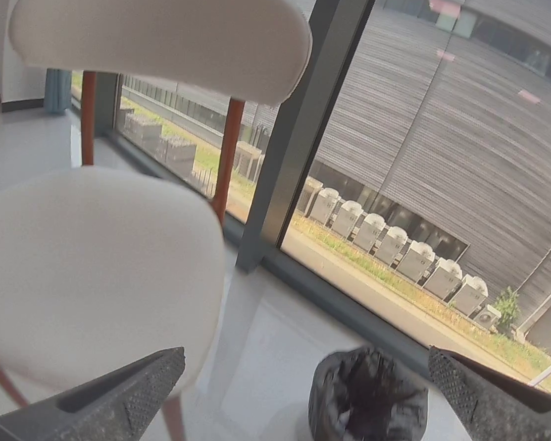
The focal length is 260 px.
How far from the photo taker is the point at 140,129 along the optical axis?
4.630ft

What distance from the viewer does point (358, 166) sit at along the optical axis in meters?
0.773

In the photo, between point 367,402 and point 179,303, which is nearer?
point 179,303

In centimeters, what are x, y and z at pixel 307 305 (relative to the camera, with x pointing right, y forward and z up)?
(10.9, 87.2, -30.1)

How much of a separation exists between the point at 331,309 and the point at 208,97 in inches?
39.55

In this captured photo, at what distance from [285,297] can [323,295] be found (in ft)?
0.429

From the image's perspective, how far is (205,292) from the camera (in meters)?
0.283

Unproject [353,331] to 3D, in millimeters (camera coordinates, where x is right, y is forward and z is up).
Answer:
(265, 819, -385)

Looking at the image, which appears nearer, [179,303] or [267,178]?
[179,303]

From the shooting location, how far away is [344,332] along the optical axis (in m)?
0.808

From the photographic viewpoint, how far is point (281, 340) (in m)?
0.728

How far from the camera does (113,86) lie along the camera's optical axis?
4.684ft

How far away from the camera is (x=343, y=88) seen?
0.719m

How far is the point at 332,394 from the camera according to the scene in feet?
1.271

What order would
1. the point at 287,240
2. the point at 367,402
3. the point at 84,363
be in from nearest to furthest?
the point at 84,363 < the point at 367,402 < the point at 287,240

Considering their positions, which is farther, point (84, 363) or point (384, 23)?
point (384, 23)

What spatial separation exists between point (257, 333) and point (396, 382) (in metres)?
0.418

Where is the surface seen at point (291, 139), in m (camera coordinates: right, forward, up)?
(0.041, 0.685, 0.220)

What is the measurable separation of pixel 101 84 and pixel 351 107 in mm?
1586

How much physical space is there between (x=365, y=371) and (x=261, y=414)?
27.7 cm

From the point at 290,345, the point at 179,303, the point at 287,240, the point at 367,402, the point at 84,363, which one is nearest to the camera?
the point at 84,363

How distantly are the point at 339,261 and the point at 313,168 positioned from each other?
346 mm

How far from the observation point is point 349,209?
830mm
